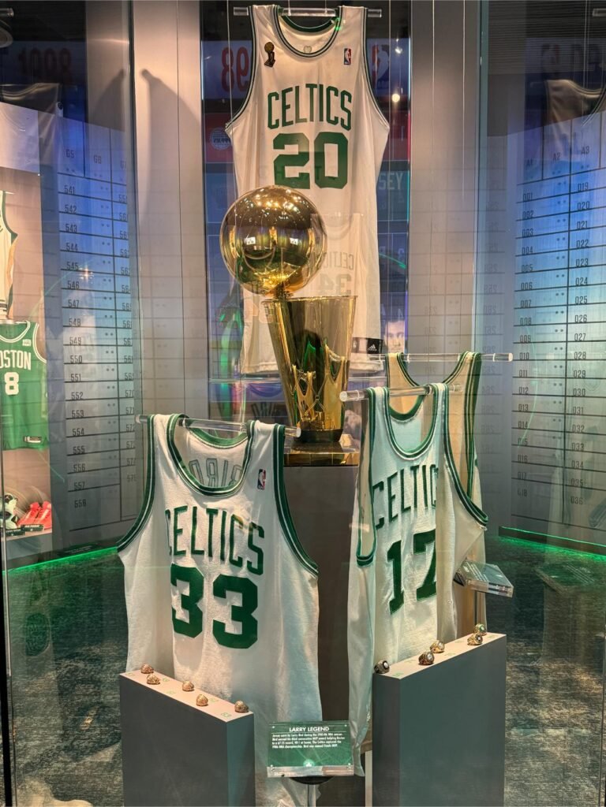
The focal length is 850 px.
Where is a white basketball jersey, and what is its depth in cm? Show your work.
Location: (393, 542)
Endpoints: (360, 771), (435, 384)
Size in the image = √((435 - 360)² + (771 - 384)²) = 394 px
True size ≈ 81.7 cm
Distance from the camera = focal length × true size / size in the image = 850 × 81.7 / 394 = 176.3 cm
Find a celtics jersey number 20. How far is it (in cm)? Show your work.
Location: (314, 154)
Endpoints: (304, 28), (353, 364)
Size in the image = √((353 - 304)² + (364 - 28)²) = 340 px
True size ≈ 90.7 cm
Distance from the camera = focal length × true size / size in the image = 850 × 90.7 / 340 = 226.8 cm
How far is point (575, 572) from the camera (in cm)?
214.6
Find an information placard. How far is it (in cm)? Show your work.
Location: (309, 749)
Endpoints: (269, 750), (350, 749)
Size in the image = √((350 - 269)² + (750 - 749)²) = 81 px
True size ≈ 15.6 cm
Distance from the camera = focal length × true size / size in the image = 850 × 15.6 / 81 = 163.7 cm
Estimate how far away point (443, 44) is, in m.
2.161
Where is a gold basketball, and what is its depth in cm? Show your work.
Location: (273, 240)
Endpoints: (272, 294), (273, 185)
Size in the image = √((273 - 272)² + (294 - 185)²) = 109 px
True size ≈ 23.3 cm
Distance from the camera = focal length × true size / size in the image = 850 × 23.3 / 109 = 181.7 cm
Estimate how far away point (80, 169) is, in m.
2.497
